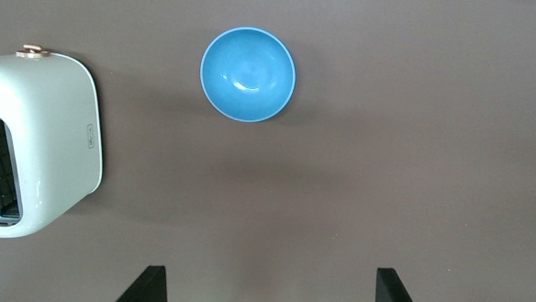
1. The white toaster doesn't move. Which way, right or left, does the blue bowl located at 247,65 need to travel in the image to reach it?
Left
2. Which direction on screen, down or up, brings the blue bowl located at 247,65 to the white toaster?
Down
